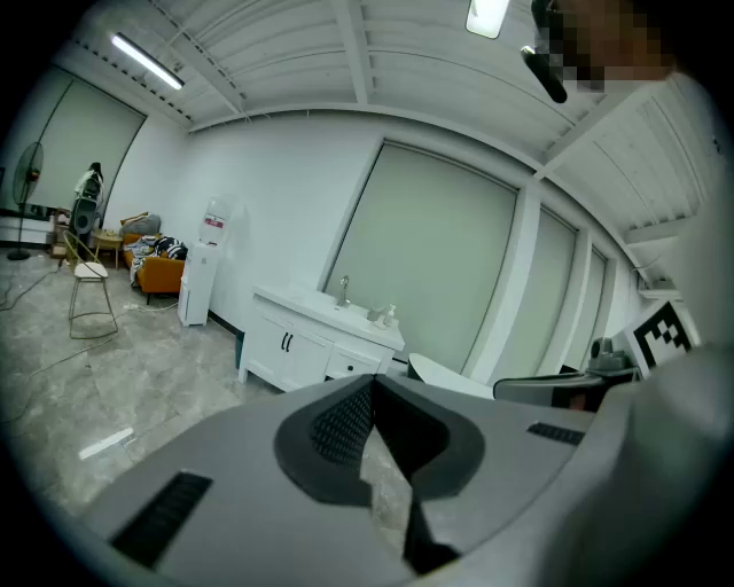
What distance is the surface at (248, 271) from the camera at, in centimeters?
157.9 cm
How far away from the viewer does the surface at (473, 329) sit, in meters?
1.503 m
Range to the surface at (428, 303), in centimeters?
154.0 cm
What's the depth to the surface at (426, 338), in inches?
60.9 in
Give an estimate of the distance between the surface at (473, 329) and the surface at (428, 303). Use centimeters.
52.5 cm
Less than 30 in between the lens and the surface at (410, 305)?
no
